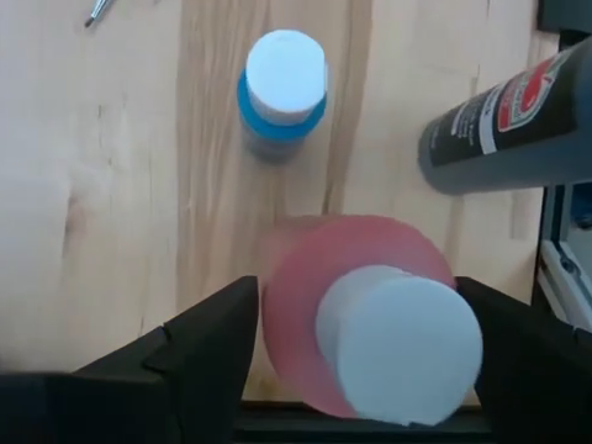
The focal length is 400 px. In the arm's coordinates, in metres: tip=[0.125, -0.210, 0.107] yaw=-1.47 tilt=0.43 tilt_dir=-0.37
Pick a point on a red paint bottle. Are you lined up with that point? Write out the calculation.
Red paint bottle: pixel (297, 296)
Spot straight below the gripper: (362, 295)
Offset right in the picture ≈ -0.020 m
Offset up in the picture ≈ 0.003 m
Picture right, in the arm's axes = (cos(yaw), sin(yaw)) = (cos(-1.47), sin(-1.47)) = (0.101, -0.995)
Picture up, in the arm's axes = (-sin(yaw), cos(yaw)) = (0.995, 0.101)
Move = offset right · picture right + offset up · picture up = -0.020 · (0.101, -0.995) + 0.003 · (0.995, 0.101) = (0.001, 0.020) m
Goal = tip + move = (0.125, -0.210) + (0.001, 0.020) = (0.126, -0.190) m
Distance to move = √(0.001² + 0.020²) = 0.02002 m
Lined up (within 0.02 m)? 0.02002 ≥ 0.02, so no
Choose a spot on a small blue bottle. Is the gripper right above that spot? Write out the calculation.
Small blue bottle: pixel (284, 91)
Spot straight below the gripper: (362, 295)
Offset right in the picture ≈ -0.020 m
Offset up in the picture ≈ 0.061 m
Picture right, in the arm's axes = (cos(yaw), sin(yaw)) = (cos(-1.47), sin(-1.47)) = (0.101, -0.995)
Picture up, in the arm's axes = (-sin(yaw), cos(yaw)) = (0.995, 0.101)
Move = offset right · picture right + offset up · picture up = -0.020 · (0.101, -0.995) + 0.061 · (0.995, 0.101) = (0.059, 0.026) m
Goal = tip + move = (0.125, -0.210) + (0.059, 0.026) = (0.184, -0.184) m
Distance to move = √(0.059² + 0.026²) = 0.064 m
Lined up (within 0.02 m)? 0.064 ≥ 0.02, so no
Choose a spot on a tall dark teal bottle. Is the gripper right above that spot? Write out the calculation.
Tall dark teal bottle: pixel (558, 111)
Spot straight below the gripper: (362, 295)
Offset right in the picture ≈ 0.068 m
Offset up in the picture ≈ 0.056 m
Picture right, in the arm's axes = (cos(yaw), sin(yaw)) = (cos(-1.47), sin(-1.47)) = (0.101, -0.995)
Picture up, in the arm's axes = (-sin(yaw), cos(yaw)) = (0.995, 0.101)
Move = offset right · picture right + offset up · picture up = 0.068 · (0.101, -0.995) + 0.056 · (0.995, 0.101) = (0.063, -0.062) m
Goal = tip + move = (0.125, -0.210) + (0.063, -0.062) = (0.188, -0.272) m
Distance to move = √(0.063² + (-0.062)²) = 0.088 m
Lined up (within 0.02 m)? 0.088 ≥ 0.02, so no
